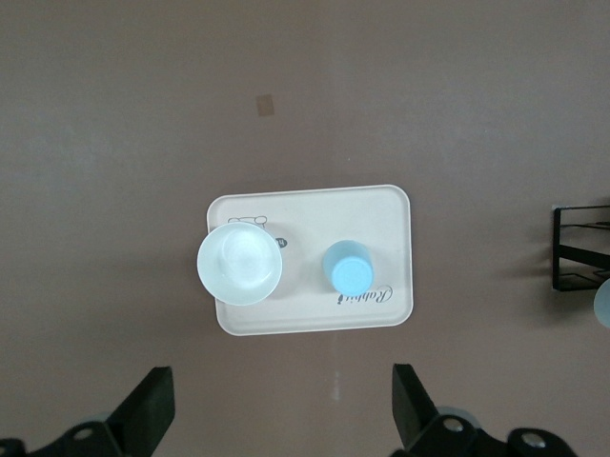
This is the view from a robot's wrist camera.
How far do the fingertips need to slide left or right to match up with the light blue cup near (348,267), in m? 0.063 m to the right, more or less.
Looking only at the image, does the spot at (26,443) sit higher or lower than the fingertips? In the image, the spot at (26,443) appears lower than the fingertips.
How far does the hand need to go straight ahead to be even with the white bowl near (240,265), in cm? I'd say 39.1 cm.
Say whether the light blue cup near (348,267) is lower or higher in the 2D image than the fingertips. In the 2D image, the light blue cup near (348,267) appears higher than the fingertips.
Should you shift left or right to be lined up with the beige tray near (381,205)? Right, judging by the image.
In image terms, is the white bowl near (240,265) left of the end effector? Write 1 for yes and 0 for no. 1
